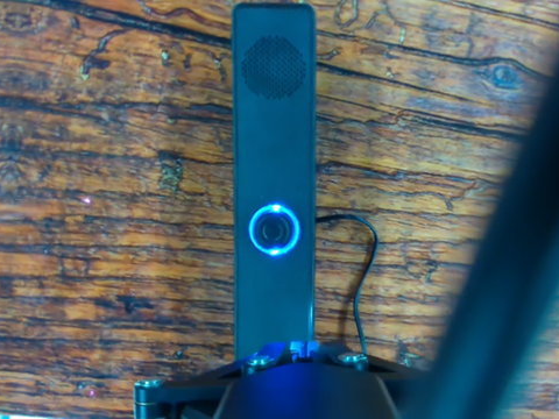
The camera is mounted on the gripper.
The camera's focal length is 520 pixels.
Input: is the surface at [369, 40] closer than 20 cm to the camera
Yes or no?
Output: No.
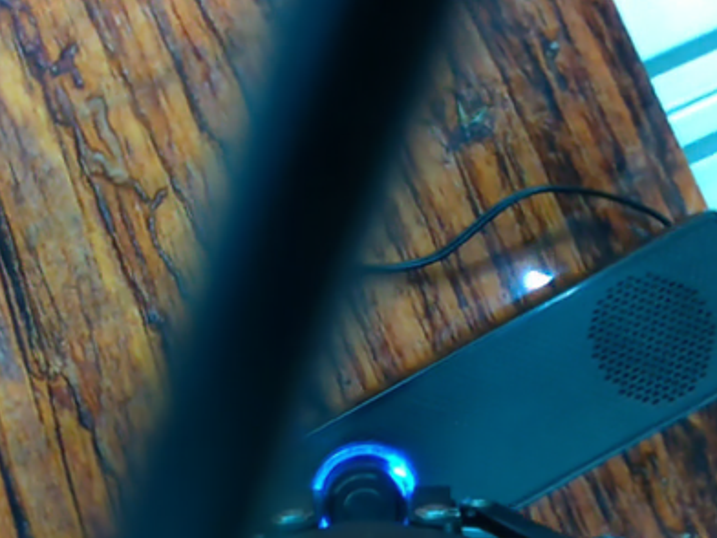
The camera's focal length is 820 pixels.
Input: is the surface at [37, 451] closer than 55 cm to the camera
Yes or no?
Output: Yes.
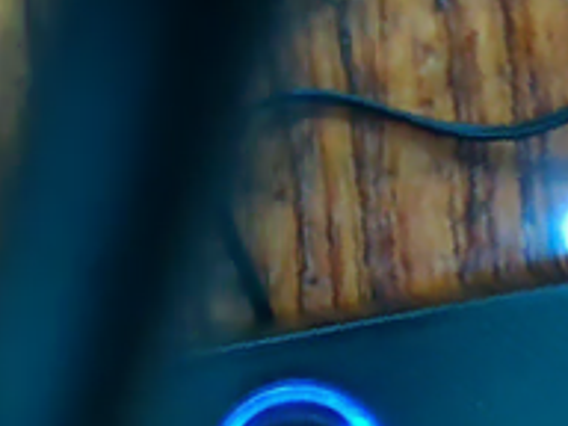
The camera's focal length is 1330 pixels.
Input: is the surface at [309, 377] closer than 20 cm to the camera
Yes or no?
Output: No.
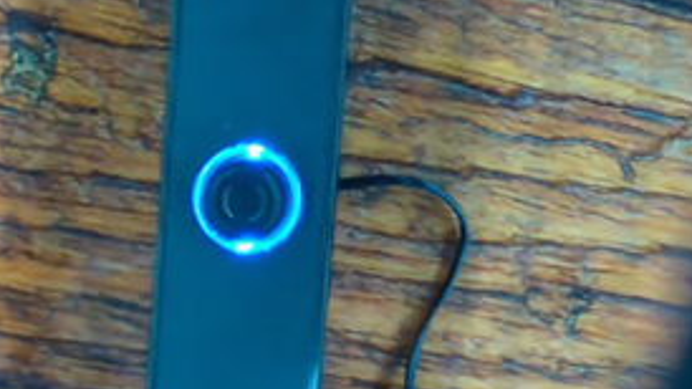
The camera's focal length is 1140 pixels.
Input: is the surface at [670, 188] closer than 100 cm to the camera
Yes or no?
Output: Yes.
